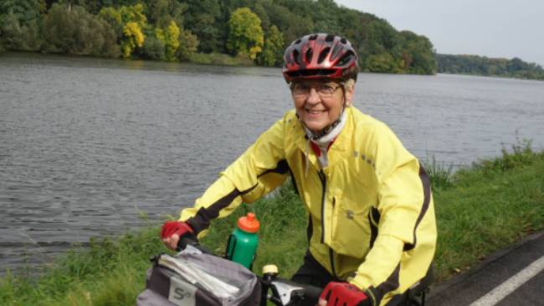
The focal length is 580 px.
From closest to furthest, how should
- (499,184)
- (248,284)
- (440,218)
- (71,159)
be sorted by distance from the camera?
(248,284) < (440,218) < (499,184) < (71,159)

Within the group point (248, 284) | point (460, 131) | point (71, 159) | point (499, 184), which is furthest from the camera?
point (460, 131)

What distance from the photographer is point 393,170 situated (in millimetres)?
2590

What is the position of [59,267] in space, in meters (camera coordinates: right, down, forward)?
(-2.85, 1.54, 7.75)

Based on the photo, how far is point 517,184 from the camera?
930 centimetres

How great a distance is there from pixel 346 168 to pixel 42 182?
480 inches

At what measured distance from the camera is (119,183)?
14008 millimetres

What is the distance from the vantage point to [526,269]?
5688 mm

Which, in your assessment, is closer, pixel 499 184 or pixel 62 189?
pixel 499 184

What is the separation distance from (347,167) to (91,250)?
6.27 meters

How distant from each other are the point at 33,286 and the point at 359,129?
551cm

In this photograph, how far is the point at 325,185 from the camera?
2943 mm

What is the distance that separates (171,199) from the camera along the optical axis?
12977 millimetres

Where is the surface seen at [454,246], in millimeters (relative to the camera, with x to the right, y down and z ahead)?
(1883, 970, 5980)

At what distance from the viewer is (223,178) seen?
10.3 feet

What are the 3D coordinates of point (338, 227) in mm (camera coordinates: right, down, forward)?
(335, 375, 2910)

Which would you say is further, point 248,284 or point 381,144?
point 381,144

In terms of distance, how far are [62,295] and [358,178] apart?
477 centimetres

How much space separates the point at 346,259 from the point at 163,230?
97 cm

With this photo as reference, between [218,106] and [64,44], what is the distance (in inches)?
1775

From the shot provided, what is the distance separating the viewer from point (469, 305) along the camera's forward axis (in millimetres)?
4793

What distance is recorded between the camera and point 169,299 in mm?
2172

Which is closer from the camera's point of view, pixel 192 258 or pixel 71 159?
pixel 192 258
